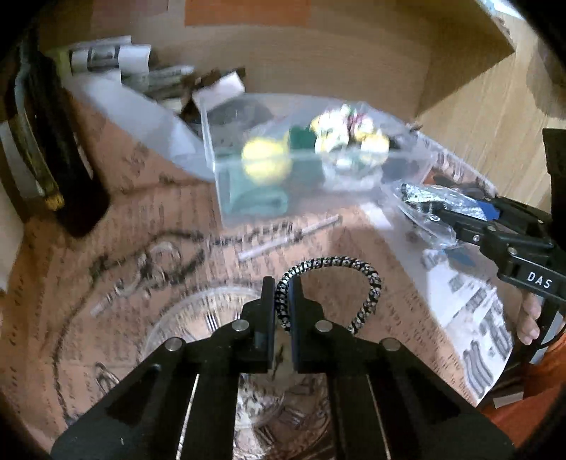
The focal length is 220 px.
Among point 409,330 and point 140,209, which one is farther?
point 140,209

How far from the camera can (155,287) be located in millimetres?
140

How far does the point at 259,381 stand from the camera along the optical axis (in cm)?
10.3

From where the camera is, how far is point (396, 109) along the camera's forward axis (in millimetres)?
404

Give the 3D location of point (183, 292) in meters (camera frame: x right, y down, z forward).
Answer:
(-0.072, 0.046, 0.142)

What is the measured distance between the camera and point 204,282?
15.1cm

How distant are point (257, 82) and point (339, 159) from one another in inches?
10.35

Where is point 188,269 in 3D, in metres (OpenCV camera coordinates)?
(-0.074, 0.031, 0.156)

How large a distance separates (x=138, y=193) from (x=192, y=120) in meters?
0.13

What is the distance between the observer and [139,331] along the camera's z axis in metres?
0.11

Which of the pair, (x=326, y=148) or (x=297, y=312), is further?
(x=326, y=148)

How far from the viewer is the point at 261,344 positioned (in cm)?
7.3

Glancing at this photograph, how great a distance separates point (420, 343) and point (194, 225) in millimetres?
214

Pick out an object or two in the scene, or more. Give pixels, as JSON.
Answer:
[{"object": "black-and-white braided hair tie", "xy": [368, 276]}]

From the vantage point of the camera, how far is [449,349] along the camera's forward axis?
0.386 feet

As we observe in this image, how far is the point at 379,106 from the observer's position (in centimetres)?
39.6

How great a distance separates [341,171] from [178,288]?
0.16 m

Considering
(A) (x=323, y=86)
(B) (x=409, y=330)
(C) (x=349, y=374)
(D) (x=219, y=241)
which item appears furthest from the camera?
(A) (x=323, y=86)
